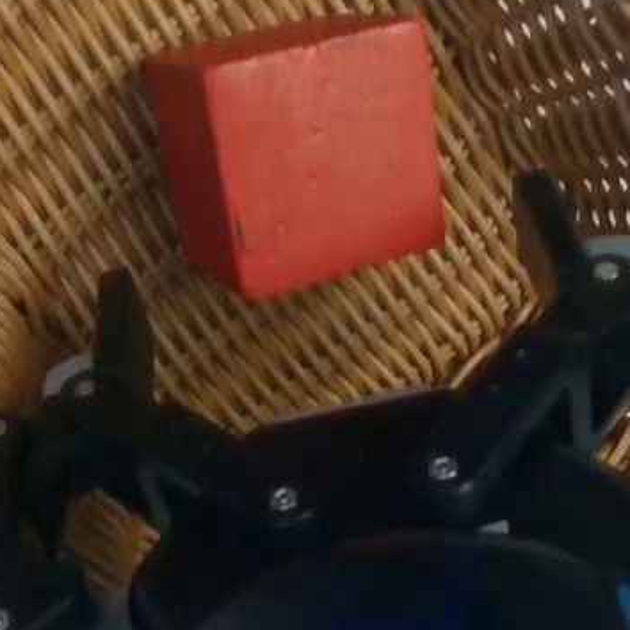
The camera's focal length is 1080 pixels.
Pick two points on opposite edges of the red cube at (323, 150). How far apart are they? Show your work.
Actual span ≈ 6.5 cm
Edges: (170, 183), (433, 127)
Span in the image = √((433 − 170)² + (183 − 127)²) = 269 px
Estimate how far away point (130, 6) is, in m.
0.26
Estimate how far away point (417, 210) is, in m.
0.24
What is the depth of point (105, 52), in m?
0.26
